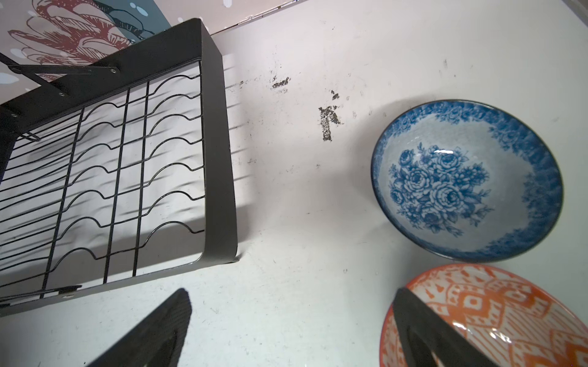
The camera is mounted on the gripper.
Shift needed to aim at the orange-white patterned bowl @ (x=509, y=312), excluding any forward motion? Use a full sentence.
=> Pointing the fingers straight at the orange-white patterned bowl @ (x=509, y=312) calls for a shift of 0.151 m to the right and 0.053 m down.
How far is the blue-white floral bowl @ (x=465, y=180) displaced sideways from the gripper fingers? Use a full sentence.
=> The sideways correction needed to align the end effector with the blue-white floral bowl @ (x=465, y=180) is 0.157 m to the right.
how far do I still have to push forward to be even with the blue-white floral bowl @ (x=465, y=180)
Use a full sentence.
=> The forward distance from the fingertips along the approach axis to the blue-white floral bowl @ (x=465, y=180) is 0.103 m.
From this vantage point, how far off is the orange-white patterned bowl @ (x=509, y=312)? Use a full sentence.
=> The camera depth at the orange-white patterned bowl @ (x=509, y=312) is 0.142 m.
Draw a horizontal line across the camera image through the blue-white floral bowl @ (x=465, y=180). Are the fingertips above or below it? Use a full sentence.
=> The fingertips appear below the blue-white floral bowl @ (x=465, y=180) in the camera image.
